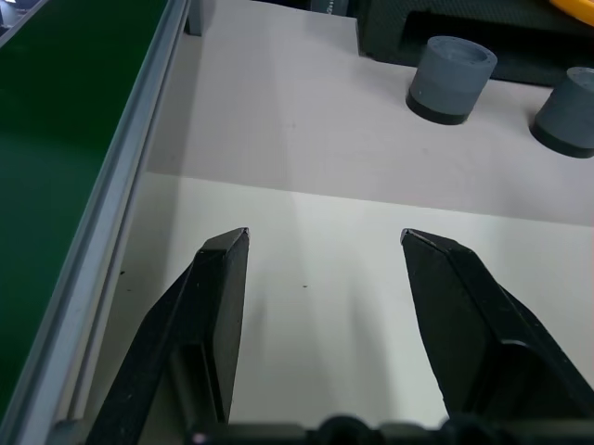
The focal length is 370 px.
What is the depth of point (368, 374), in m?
0.157
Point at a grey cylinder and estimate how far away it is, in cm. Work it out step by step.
Position in the image: (455, 69)
Opposite edges: (434, 121), (466, 41)
Apparent size = sqrt((466 - 434)^2 + (121 - 41)^2) = 86 px
Physical size ≈ 7.2 cm
Distance from the camera = focal length * physical size / apparent size = 370 * 7.2 / 86 = 31.0 cm
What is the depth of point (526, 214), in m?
0.246
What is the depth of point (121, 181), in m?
0.114
